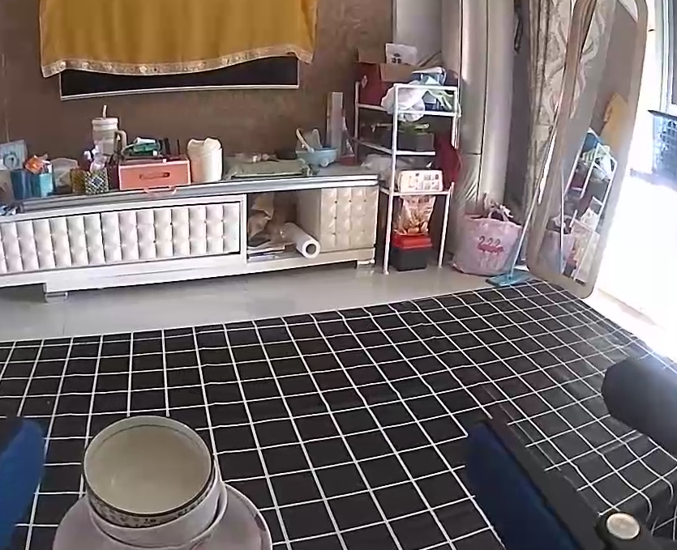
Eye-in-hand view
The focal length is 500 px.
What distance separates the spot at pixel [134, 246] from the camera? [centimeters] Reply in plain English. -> Along the camera's viewing axis, the spot at pixel [134, 246] is 176.3 centimeters out.
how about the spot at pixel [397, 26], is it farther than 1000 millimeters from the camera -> yes
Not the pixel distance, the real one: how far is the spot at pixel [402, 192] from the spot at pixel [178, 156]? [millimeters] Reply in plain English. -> Taking depth into account, the spot at pixel [402, 192] and the spot at pixel [178, 156] are 934 millimeters apart.
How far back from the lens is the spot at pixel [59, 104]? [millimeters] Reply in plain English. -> Relative to the camera, the spot at pixel [59, 104] sits at a depth of 1754 millimeters.
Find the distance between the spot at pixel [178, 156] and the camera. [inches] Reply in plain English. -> The estimated depth of the spot at pixel [178, 156] from the camera is 69.3 inches.
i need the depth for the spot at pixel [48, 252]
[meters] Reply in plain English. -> Measured from the camera, the spot at pixel [48, 252] is 1.628 meters away.
